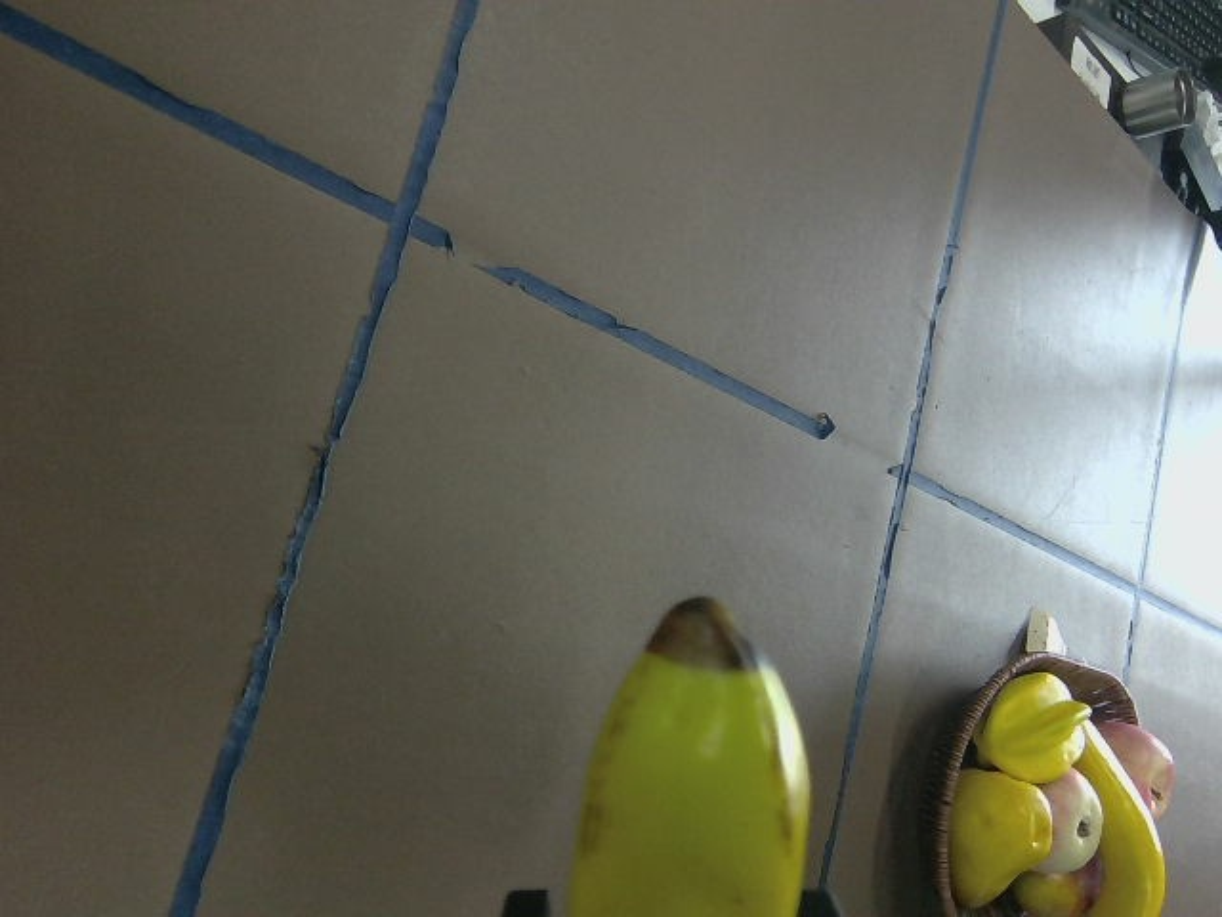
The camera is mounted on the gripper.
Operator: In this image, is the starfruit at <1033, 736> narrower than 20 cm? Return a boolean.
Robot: True
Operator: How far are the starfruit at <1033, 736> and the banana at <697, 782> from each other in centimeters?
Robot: Around 47.3 cm
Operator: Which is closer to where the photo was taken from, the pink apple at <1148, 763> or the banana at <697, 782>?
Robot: The banana
